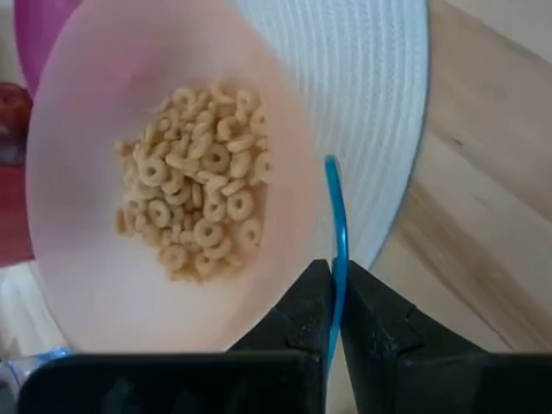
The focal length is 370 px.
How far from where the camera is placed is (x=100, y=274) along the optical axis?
211 mm

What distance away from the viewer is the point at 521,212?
0.434 ft

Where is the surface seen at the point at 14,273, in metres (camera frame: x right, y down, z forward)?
(-0.267, 0.068, 0.395)

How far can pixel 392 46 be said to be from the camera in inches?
6.33

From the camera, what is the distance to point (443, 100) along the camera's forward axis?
0.149 meters

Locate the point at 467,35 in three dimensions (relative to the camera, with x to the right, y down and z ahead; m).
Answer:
(0.077, -0.069, 0.144)

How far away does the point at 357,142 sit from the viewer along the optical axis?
170 millimetres

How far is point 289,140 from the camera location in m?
0.185

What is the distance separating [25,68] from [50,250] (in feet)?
0.647

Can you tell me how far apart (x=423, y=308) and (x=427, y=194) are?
1.91 inches

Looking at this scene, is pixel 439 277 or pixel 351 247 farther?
pixel 351 247

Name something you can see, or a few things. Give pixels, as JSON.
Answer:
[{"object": "teal-handled spoon", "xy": [340, 237]}]

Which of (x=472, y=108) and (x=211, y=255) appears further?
(x=211, y=255)

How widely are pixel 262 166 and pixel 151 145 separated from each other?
2.70 inches

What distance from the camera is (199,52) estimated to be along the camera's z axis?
18.9cm

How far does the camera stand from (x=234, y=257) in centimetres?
20.5

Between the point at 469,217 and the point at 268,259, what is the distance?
9.7cm
